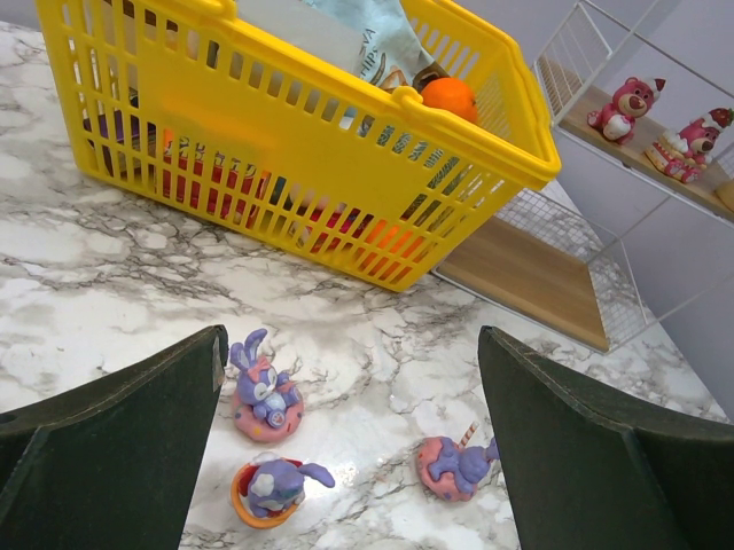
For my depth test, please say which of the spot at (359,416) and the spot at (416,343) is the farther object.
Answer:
The spot at (416,343) is further.
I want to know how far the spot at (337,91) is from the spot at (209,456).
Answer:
About 11.9 inches, straight-line.
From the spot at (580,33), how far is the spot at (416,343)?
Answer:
~15.7 inches
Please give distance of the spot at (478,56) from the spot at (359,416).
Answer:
Around 18.9 inches.
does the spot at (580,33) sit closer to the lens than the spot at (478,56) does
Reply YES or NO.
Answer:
YES
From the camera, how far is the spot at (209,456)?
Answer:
Estimated at 14.0 inches.
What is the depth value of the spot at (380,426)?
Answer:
Roughly 17.1 inches.
